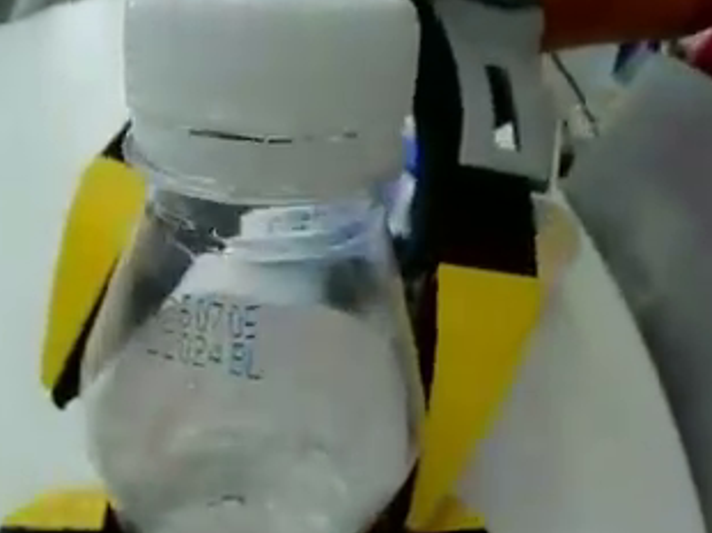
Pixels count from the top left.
[INFO] farther item, pixel <612, 396> vs pixel <322, 416>: Pixel <612, 396>
[INFO] real distance pixel <651, 251> to pixel <315, 295>: 0.400m
[INFO] pixel <315, 295> distance to camera: 0.060m
[INFO] measured depth of pixel <221, 430>: 0.060m
